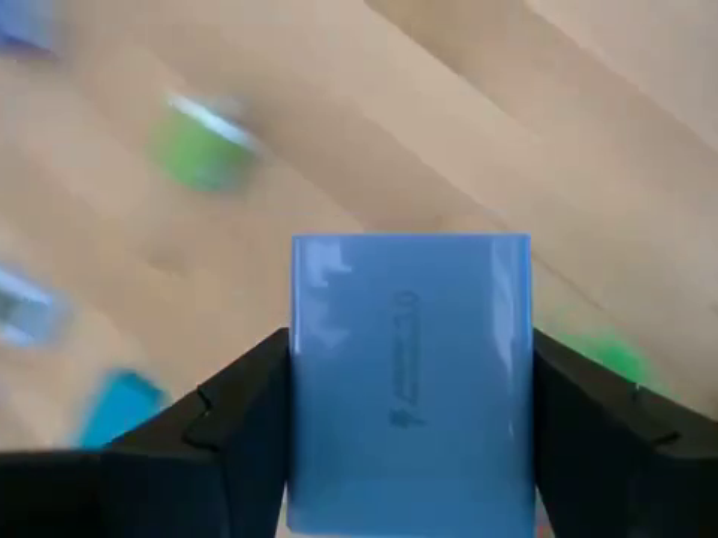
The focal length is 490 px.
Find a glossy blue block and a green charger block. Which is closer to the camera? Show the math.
Glossy blue block: at (412, 326), depth ≈ 8.6 cm
Green charger block: at (205, 147), depth ≈ 26.8 cm
Compare the depths: 8.6 < 26.8
Closer: glossy blue block
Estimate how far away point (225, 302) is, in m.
0.282
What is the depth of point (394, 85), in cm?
25.9
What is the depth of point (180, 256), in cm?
28.4
